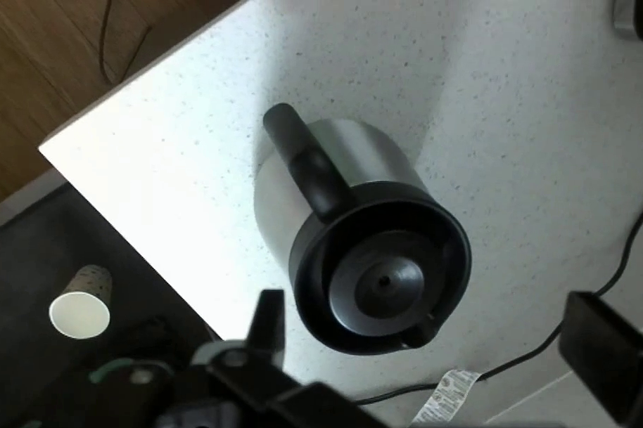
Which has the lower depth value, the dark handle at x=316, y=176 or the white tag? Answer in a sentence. Of the dark handle at x=316, y=176 and the white tag, the lower depth value goes to the dark handle.
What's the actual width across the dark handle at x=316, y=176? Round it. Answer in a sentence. The real width of the dark handle at x=316, y=176 is roughly 3 cm.
